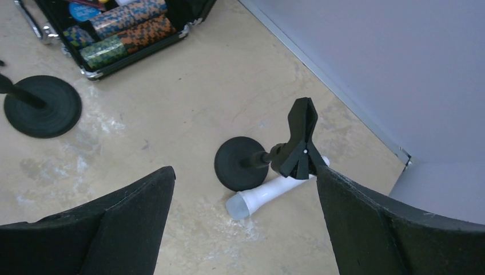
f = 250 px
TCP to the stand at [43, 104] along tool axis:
24.2 centimetres.
